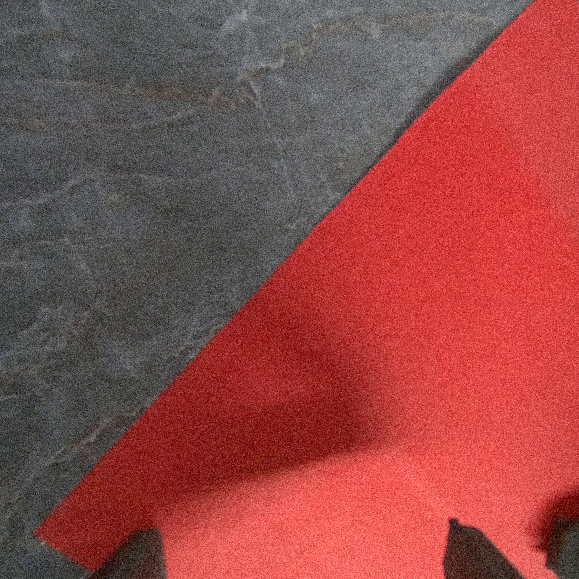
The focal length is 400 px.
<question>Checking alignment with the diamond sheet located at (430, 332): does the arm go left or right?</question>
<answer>Right.</answer>
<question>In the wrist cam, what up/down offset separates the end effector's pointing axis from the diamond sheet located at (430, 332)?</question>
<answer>Up: 3 cm.</answer>
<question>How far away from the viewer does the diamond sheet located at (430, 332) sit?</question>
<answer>~12 cm.</answer>
